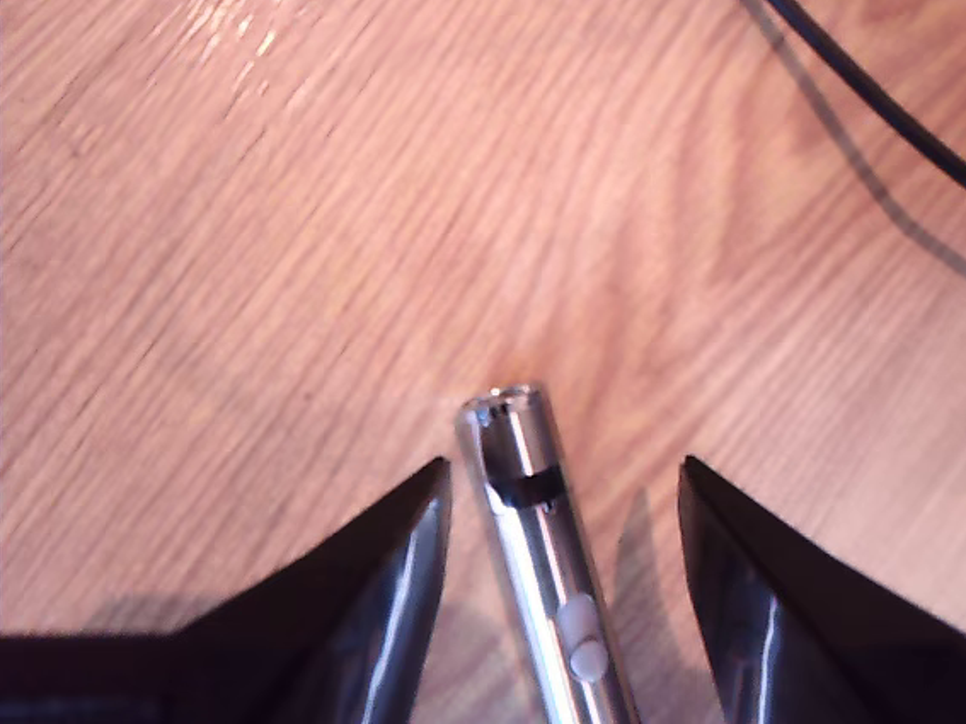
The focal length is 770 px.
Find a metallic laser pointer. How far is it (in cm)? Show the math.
Pixel: (539, 563)
Edge pixels: (504, 573), (586, 550)
Span in the image = √((586 − 504)² + (573 − 550)²) = 85 px
True span ≈ 1.6 cm
Depth = focal length × true span / span in the image = 770 × 1.6 / 85 = 14.5 cm
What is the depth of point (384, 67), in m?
0.147
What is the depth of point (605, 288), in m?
0.159
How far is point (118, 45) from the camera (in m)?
0.133
